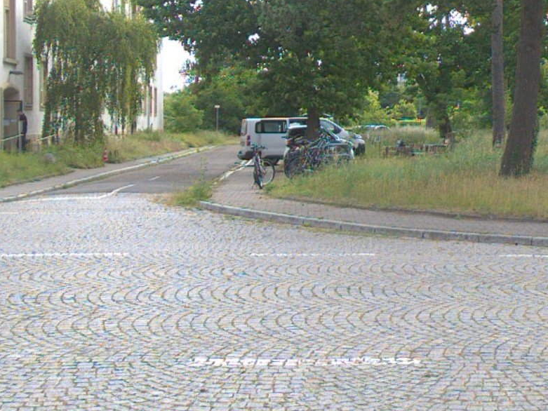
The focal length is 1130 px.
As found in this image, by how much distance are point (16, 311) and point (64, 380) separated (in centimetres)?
268

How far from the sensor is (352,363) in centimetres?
751

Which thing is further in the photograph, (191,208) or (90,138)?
(90,138)

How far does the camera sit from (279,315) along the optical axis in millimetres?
9254

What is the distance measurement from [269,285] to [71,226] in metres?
7.95

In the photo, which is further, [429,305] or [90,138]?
[90,138]

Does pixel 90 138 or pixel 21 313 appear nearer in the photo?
pixel 21 313

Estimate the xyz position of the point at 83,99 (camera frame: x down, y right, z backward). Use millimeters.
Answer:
(-4197, -7879, -47873)

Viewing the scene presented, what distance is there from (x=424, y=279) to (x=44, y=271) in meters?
4.02

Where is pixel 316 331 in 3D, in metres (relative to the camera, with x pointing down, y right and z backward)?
(0.89, 0.32, -8.54)

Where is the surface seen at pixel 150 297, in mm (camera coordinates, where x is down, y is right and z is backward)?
(761, -1069, -10179)

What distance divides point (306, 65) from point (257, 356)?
29027 mm

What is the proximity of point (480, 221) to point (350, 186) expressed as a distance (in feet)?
15.8

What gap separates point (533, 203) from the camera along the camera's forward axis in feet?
60.2

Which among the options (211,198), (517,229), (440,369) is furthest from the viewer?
(211,198)

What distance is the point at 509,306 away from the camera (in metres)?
9.49

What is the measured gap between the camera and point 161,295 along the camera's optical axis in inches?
406

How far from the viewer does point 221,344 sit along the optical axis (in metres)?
8.19

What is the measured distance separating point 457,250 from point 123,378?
7782 millimetres

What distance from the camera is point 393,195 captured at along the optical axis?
20.9 meters

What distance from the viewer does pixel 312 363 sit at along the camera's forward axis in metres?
7.58

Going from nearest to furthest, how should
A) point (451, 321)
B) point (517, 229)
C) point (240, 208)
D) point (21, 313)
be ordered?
point (451, 321), point (21, 313), point (517, 229), point (240, 208)

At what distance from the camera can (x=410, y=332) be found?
27.9 feet
